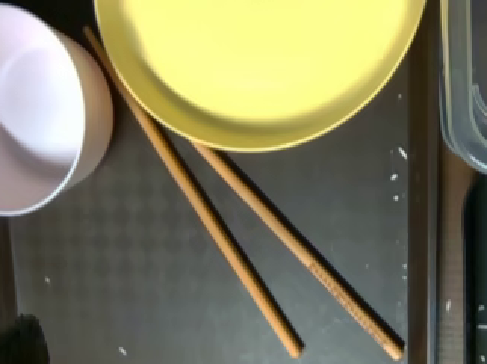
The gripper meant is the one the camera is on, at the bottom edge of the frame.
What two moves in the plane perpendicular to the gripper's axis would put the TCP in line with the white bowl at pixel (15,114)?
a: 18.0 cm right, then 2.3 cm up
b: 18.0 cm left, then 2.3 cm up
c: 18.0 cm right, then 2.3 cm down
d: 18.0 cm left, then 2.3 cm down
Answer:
d
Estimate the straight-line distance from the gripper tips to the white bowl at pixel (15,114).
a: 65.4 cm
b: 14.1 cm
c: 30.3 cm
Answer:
c
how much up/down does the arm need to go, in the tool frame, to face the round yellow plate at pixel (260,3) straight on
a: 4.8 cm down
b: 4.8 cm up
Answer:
b
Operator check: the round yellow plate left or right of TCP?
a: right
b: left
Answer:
b
